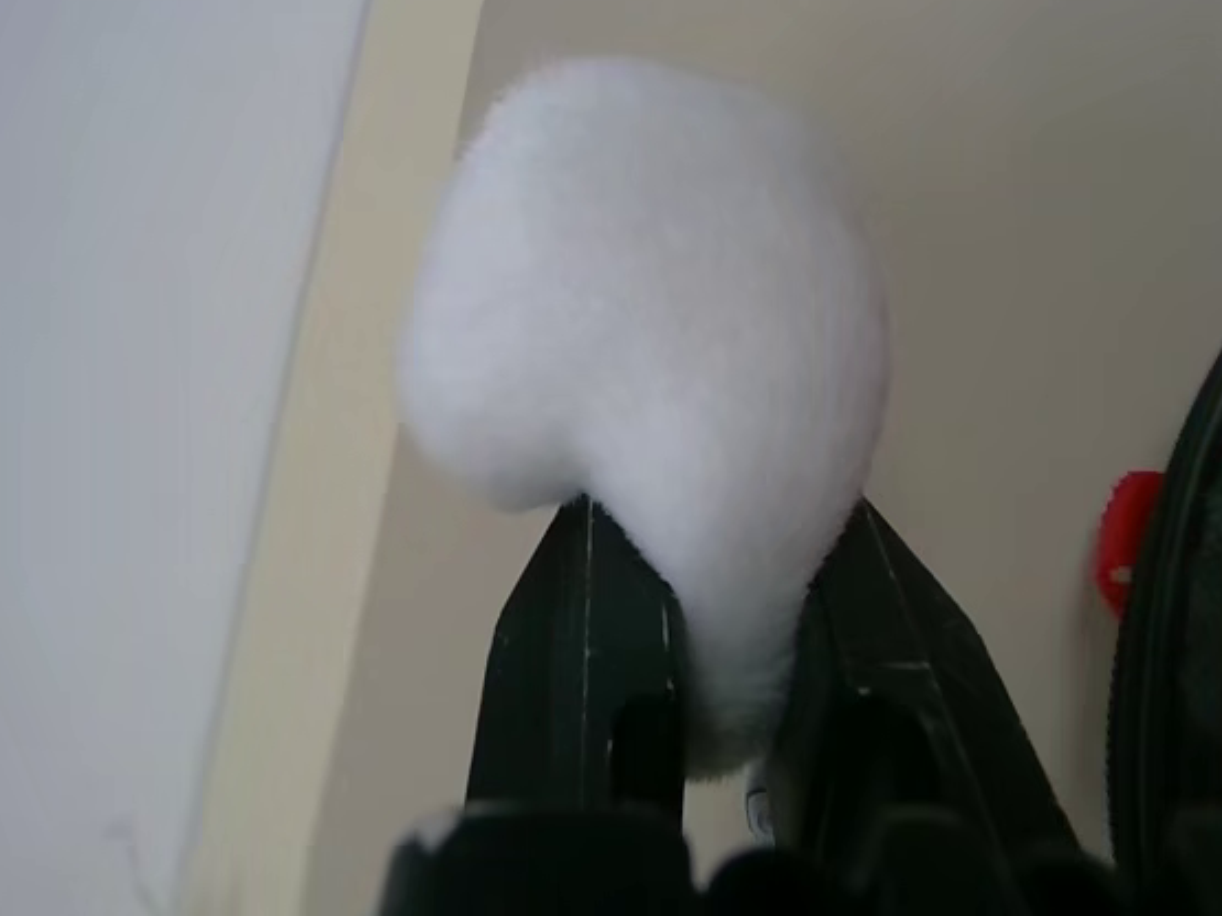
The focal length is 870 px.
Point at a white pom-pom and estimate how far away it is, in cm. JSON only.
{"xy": [648, 326], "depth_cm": 6.5}
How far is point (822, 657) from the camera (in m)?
0.061
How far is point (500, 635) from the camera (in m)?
0.063
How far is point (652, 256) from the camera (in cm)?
6.7
